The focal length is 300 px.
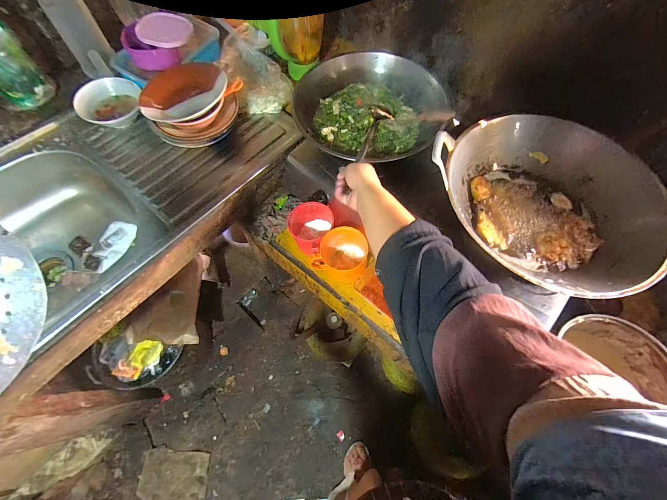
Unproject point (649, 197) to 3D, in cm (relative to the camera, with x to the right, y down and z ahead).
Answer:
(58.0, -9.7, 54.2)

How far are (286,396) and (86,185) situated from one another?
1.002m

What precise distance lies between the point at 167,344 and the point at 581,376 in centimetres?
117.0

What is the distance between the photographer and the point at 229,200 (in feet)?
2.388

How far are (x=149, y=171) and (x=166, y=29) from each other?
0.351 meters

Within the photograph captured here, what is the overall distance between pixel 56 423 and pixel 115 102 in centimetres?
82.9

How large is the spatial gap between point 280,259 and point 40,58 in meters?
0.840

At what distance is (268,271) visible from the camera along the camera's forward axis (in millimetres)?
1455

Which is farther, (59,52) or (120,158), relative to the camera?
(59,52)

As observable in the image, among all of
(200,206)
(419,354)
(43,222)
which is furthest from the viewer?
(43,222)

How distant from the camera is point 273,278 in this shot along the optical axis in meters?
1.455

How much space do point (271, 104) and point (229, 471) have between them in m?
1.274

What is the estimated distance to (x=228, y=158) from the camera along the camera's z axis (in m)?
0.769

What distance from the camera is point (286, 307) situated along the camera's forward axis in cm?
144.1

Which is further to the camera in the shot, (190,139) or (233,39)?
(233,39)

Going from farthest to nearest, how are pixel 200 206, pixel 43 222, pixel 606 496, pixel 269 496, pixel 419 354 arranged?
pixel 269 496, pixel 43 222, pixel 200 206, pixel 419 354, pixel 606 496

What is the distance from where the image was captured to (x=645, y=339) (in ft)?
1.758

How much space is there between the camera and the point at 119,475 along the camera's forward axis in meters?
1.100

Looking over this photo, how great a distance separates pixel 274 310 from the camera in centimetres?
144.3

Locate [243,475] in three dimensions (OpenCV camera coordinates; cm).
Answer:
(-33.1, 83.3, 108.7)

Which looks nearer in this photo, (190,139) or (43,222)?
(190,139)

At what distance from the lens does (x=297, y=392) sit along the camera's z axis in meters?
1.217

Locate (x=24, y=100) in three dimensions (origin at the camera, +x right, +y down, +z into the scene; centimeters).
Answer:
(-78.4, -37.8, 74.7)
